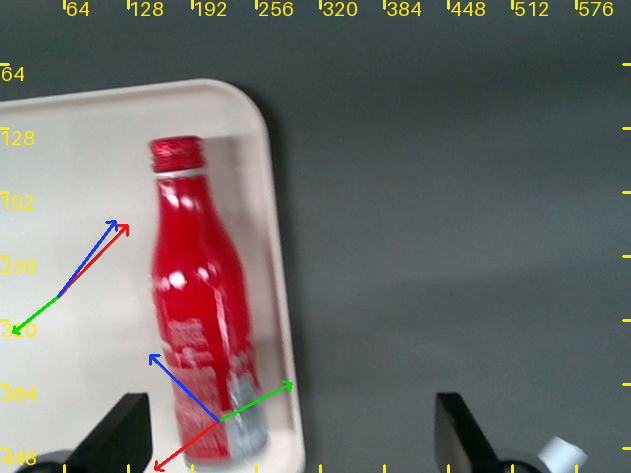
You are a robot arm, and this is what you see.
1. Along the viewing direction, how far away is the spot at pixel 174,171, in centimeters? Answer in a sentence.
The distance between the camera and the spot at pixel 174,171 comes out to 25.3 centimeters.
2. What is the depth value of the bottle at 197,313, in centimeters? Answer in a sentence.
The distance from the camera to the bottle at 197,313 is 25.8 centimeters.
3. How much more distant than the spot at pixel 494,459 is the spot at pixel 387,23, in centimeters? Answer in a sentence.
The offset in depth of the spot at pixel 387,23 relative to the spot at pixel 494,459 is 16.5 centimeters.
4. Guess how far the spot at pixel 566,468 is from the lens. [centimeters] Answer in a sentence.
In this image, the depth of the spot at pixel 566,468 is roughly 30.5 centimeters.
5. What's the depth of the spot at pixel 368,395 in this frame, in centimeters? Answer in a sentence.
The spot at pixel 368,395 appears at a camera distance of 30.9 centimeters.
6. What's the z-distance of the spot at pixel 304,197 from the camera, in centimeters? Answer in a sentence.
In this image, the depth of the spot at pixel 304,197 is roughly 28.9 centimeters.
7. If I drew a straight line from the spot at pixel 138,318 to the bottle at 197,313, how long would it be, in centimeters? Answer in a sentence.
The straight-line distance between the spot at pixel 138,318 and the bottle at 197,313 is 7.2 centimeters.
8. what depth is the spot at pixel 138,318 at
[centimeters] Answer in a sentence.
From the lens, the spot at pixel 138,318 is about 30.8 centimeters away.
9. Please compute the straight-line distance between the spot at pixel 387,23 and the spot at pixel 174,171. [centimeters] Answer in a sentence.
Measured point to point, the spot at pixel 387,23 and the spot at pixel 174,171 are 14.2 centimeters apart.
